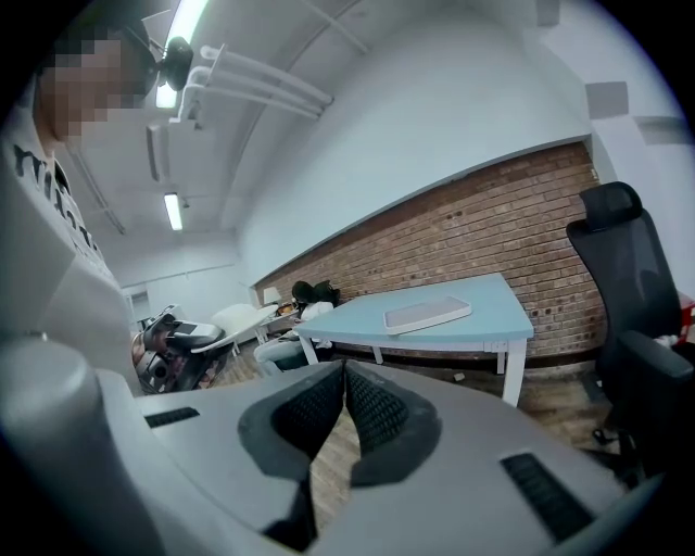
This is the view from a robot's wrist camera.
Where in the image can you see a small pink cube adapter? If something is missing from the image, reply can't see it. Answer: can't see it
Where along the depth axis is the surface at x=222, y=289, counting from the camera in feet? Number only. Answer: 12.2
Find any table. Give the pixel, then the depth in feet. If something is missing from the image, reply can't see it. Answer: x=478, y=325, 1.3 ft
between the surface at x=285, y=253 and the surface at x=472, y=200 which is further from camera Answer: surface at x=285, y=253
